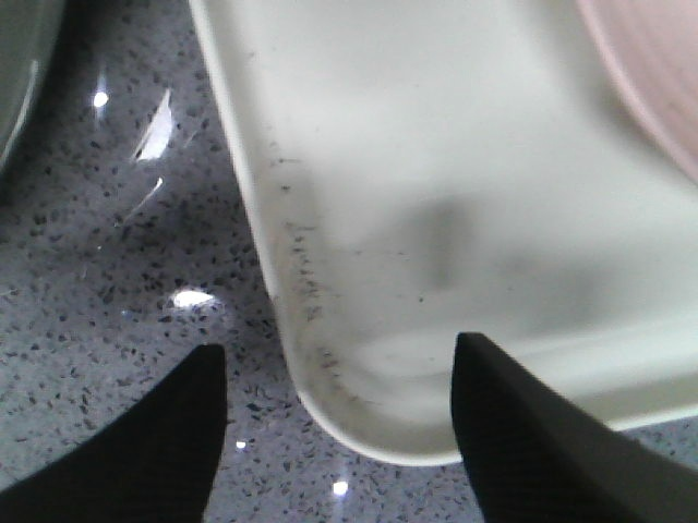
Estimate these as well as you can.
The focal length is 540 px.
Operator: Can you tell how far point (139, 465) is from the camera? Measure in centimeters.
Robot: Approximately 7.0 centimeters.
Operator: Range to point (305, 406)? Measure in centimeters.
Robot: Approximately 14.3 centimeters.
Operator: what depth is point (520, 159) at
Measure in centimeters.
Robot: Approximately 12.1 centimeters.
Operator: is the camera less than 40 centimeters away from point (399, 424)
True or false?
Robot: True.
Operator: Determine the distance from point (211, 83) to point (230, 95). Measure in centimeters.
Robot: Approximately 0.6 centimeters.
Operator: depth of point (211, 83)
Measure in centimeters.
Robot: Approximately 13.0 centimeters.
